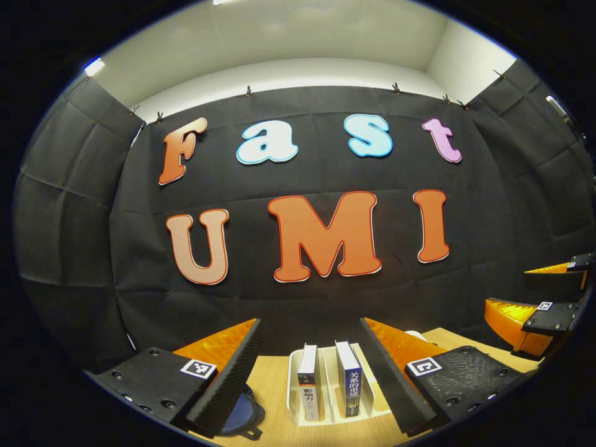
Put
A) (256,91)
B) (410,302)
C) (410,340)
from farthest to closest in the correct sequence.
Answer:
(256,91) > (410,302) > (410,340)

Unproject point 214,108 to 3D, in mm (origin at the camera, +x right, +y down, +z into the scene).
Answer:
(-410, -635, 754)

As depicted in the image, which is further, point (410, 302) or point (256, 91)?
point (256, 91)

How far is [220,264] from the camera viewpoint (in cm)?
67.9

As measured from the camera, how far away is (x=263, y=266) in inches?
26.28

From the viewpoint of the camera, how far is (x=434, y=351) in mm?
67

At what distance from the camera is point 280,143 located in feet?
2.337

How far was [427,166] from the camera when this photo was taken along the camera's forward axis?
67.4 centimetres

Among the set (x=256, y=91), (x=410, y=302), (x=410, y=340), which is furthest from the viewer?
(x=256, y=91)

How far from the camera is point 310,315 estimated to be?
64.7 centimetres

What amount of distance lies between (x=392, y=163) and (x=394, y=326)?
2.426 feet

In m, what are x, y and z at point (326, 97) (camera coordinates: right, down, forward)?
(0.124, -0.653, 0.724)

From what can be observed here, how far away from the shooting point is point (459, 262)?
2.053 ft

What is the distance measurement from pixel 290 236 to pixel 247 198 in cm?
22.4

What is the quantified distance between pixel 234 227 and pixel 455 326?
1136mm

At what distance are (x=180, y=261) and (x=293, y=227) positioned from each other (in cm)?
49.4

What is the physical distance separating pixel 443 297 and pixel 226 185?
40.83 inches

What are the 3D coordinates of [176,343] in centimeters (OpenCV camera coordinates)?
(-59.3, 64.1, 64.4)

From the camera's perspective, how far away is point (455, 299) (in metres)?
0.615

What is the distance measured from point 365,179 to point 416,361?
701 mm

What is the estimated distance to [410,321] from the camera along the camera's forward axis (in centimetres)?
62.7
